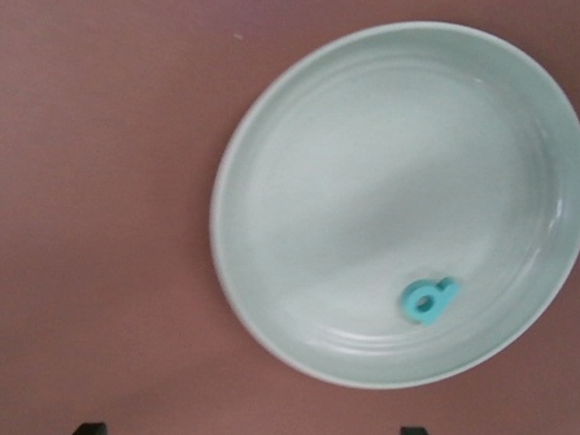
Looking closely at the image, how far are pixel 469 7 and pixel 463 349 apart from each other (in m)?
0.188

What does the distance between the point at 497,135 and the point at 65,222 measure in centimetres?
23.6

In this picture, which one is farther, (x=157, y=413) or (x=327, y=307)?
(x=157, y=413)

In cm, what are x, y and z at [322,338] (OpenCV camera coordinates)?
(1.9, 7.2, 29.6)

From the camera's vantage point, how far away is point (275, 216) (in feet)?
0.897

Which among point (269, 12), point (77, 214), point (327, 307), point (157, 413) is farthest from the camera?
point (157, 413)

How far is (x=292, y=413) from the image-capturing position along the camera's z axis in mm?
323

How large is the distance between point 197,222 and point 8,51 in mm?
122

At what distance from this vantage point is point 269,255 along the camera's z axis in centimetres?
27.9

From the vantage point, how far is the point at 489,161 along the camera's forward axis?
27.4 centimetres

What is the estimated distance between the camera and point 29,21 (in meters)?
0.242

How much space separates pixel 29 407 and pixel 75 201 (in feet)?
0.466

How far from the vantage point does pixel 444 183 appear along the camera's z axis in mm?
276

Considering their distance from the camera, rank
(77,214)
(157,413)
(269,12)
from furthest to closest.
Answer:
(157,413) > (77,214) > (269,12)

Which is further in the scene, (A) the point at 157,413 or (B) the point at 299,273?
(A) the point at 157,413

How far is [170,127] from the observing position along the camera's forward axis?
261 mm

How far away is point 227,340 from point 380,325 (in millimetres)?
93

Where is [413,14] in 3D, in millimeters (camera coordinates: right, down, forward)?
(61, -99, 254)

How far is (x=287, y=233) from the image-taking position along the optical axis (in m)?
0.277

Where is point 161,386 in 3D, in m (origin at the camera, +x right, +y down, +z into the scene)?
(-0.081, 0.106, 0.309)

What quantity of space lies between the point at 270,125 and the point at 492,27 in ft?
0.400

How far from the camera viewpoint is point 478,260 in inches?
11.45

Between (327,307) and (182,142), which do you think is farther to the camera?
(327,307)
